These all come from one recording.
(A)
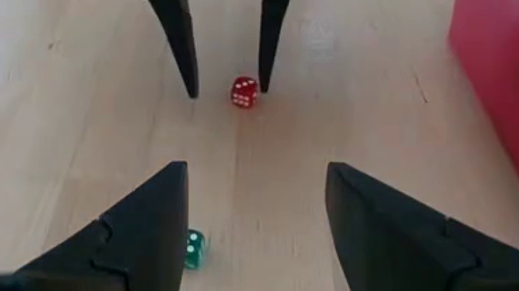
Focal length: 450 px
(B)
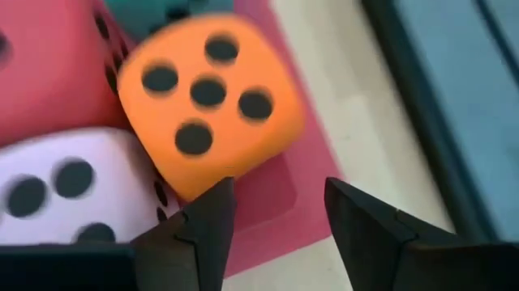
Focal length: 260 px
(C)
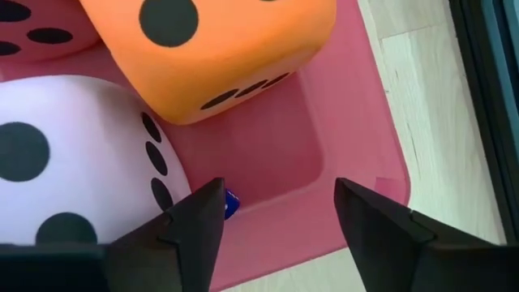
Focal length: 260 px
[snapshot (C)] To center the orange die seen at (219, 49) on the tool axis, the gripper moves 22 millimetres left and 55 millimetres up.
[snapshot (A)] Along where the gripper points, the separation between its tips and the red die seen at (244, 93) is 162 millimetres.
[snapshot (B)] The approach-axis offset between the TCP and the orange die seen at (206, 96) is 27 millimetres.
